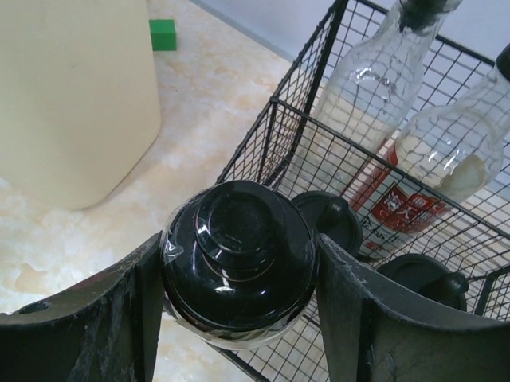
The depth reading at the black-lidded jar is 0.11 m.
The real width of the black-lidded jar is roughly 0.06 m.
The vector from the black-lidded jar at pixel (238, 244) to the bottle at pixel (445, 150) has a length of 0.16 m.
